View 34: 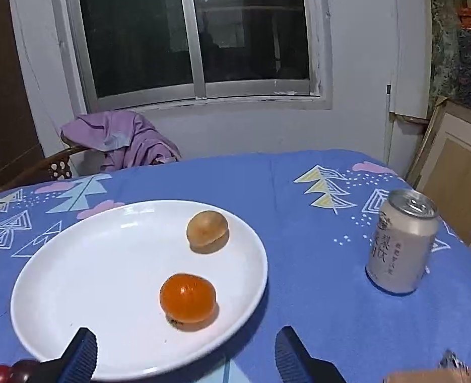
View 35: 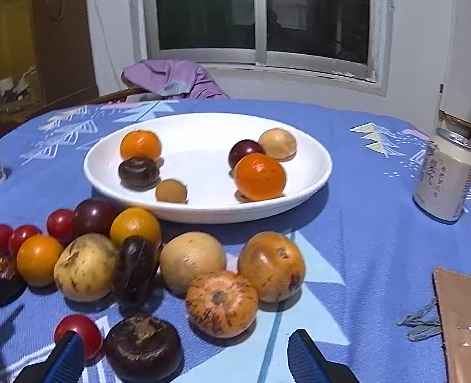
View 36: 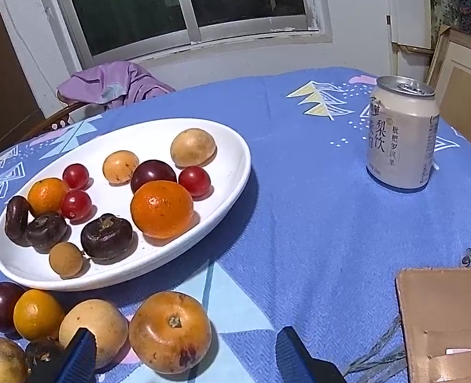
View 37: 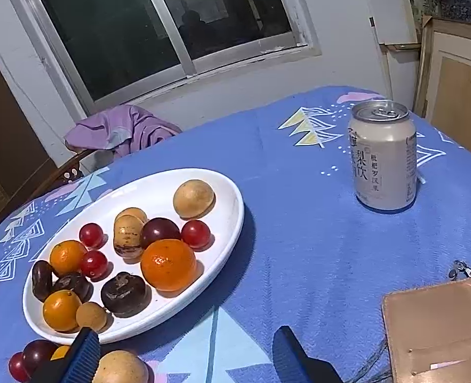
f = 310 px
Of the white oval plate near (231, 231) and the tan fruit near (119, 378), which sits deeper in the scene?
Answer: The white oval plate.
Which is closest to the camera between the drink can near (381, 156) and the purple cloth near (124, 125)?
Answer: The drink can.
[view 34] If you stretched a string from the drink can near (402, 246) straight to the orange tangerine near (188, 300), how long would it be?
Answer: Around 19.6cm.
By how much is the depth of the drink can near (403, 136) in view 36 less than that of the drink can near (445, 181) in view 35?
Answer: 4.9cm.
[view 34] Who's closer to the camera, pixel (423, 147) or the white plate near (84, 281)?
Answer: The white plate near (84, 281).
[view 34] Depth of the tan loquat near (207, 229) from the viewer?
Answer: Around 32.2cm.
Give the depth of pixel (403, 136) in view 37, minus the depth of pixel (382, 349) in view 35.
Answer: 7.3cm.
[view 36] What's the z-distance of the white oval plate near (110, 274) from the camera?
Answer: Around 16.7cm.
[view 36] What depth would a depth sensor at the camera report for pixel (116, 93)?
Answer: Around 100.2cm.
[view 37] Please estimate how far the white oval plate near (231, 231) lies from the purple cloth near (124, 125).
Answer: Around 92.8cm.
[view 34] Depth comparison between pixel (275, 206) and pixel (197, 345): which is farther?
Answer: Pixel (275, 206).
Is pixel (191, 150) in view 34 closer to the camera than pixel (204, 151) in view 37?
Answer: No.
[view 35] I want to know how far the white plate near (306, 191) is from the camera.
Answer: Around 24.6cm.
